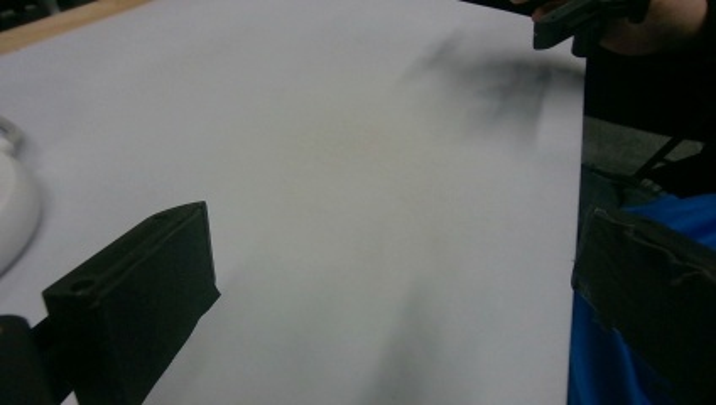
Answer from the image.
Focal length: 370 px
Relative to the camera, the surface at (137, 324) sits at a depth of 6 cm.
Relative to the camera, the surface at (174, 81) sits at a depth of 33 cm.
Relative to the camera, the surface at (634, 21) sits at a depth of 27 cm.
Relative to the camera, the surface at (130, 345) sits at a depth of 6 cm.
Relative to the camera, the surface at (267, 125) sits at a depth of 30 cm.
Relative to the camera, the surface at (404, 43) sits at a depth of 41 cm.
